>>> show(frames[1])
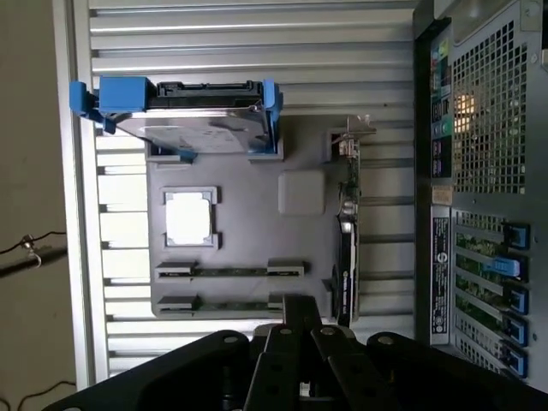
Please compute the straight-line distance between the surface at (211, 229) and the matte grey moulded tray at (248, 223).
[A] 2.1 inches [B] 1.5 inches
[B]
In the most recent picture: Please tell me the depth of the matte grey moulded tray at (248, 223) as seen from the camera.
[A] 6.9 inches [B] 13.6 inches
[B]
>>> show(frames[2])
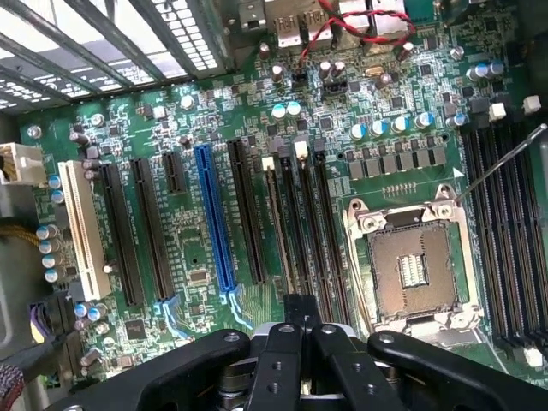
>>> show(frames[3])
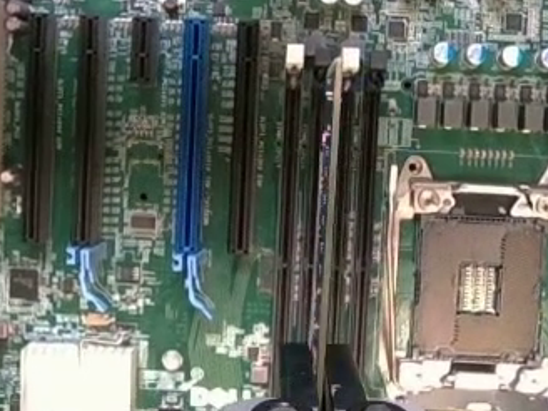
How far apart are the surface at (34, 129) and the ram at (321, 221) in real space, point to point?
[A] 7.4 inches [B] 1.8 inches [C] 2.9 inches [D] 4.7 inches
[D]
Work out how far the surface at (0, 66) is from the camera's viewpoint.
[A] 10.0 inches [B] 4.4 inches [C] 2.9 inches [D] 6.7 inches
[A]
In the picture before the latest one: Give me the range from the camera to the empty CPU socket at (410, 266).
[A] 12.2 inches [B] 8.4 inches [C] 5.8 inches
[B]
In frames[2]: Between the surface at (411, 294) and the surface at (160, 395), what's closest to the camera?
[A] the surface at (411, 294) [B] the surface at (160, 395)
[B]
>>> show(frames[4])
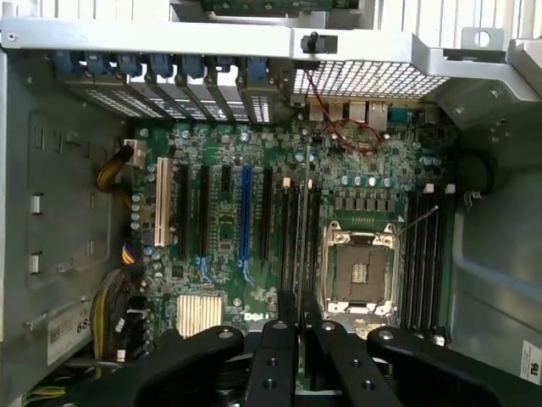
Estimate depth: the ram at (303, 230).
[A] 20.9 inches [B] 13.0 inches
[B]
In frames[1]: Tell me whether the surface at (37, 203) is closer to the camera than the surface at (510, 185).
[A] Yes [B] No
[B]
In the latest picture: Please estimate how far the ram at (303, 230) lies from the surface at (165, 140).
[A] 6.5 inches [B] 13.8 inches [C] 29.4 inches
[A]
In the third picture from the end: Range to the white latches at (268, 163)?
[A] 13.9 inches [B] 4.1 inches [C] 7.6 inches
[C]
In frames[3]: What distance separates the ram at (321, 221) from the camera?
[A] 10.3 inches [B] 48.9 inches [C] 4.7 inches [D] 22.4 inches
[A]
